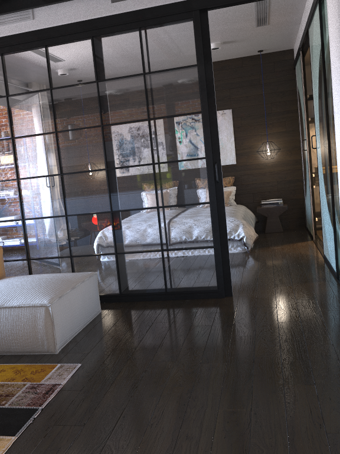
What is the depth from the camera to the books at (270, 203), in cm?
807.7
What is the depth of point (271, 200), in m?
8.07
